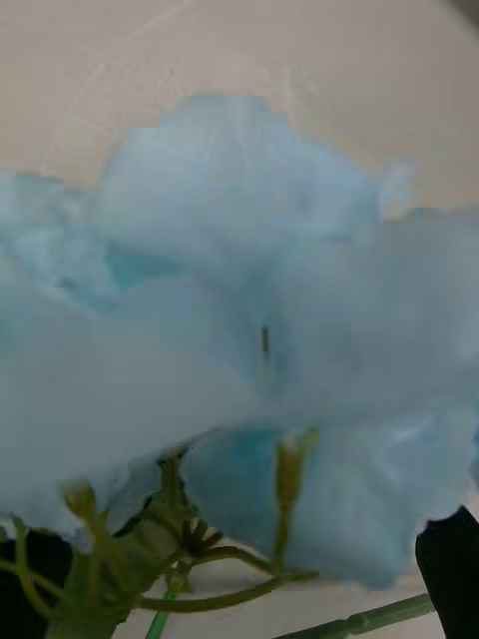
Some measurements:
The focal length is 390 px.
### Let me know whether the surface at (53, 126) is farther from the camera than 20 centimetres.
No

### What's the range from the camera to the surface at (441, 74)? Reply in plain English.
11 centimetres or so.

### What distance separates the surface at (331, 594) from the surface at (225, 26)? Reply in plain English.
They're about 18 centimetres apart.

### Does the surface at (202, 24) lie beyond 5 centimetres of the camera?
Yes

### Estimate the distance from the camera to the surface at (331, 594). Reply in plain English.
About 14 centimetres from the camera.

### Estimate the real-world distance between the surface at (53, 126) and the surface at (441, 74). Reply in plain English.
My estimate is 11 centimetres.

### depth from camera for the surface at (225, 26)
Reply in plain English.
It's 10 centimetres away.

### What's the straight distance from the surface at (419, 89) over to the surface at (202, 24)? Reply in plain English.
Best guess: 6 centimetres.

